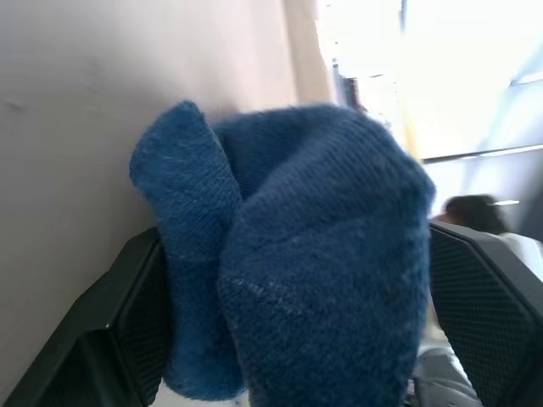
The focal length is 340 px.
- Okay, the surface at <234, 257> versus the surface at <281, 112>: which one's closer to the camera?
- the surface at <234, 257>
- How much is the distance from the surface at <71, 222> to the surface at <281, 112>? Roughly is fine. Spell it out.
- six centimetres
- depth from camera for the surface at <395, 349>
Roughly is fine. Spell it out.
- six centimetres
